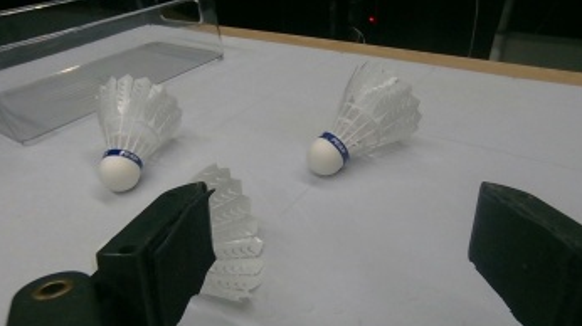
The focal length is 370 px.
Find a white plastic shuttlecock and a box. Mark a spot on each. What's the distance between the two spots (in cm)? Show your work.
White plastic shuttlecock: at (138, 111), depth ~ 26.1 cm
Box: at (41, 51), depth ~ 29.3 cm
Difference across the image ~ 11.0 cm
Depth difference = 29.3 - 26.1 = 3.2 cm
Total distance = sqrt(difference across the image**2 + depth difference**2) = sqrt(11.0**2 + 3.2**2) = 11.5 cm
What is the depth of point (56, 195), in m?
0.253
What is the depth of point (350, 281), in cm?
18.1
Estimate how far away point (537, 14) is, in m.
1.335
